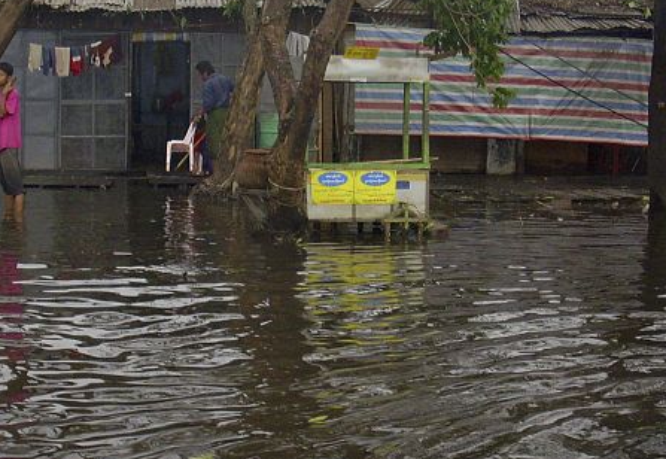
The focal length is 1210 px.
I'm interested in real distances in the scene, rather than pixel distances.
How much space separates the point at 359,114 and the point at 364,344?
13657mm

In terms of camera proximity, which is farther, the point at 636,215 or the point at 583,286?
the point at 636,215

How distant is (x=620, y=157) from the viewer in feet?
73.6

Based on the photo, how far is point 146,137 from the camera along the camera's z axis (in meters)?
24.8

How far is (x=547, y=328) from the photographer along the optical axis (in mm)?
7964

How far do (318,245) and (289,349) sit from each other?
5.12 metres

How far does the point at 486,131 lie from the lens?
20880mm

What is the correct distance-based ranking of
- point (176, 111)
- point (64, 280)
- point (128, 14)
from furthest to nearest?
point (176, 111) > point (128, 14) > point (64, 280)

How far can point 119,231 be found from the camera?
506 inches

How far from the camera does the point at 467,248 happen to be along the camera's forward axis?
12174mm

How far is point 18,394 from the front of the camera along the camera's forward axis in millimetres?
5987

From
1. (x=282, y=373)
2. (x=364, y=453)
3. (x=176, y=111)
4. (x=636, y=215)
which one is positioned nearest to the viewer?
(x=364, y=453)

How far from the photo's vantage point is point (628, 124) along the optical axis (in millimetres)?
21191

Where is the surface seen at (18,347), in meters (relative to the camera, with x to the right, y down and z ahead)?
(-1.82, 0.69, 6.99)

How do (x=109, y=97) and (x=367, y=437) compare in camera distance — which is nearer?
(x=367, y=437)

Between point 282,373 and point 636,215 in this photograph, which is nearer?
point 282,373

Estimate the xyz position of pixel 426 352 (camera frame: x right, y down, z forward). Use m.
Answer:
(0.55, 0.72, 7.15)

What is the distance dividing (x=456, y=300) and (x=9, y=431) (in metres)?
4.33

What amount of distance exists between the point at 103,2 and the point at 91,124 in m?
2.39

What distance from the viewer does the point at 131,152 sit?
74.3 feet

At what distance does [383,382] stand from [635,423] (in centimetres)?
133

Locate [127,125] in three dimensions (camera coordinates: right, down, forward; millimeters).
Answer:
(-3701, -1863, 21603)

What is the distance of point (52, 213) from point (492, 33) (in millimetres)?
5647
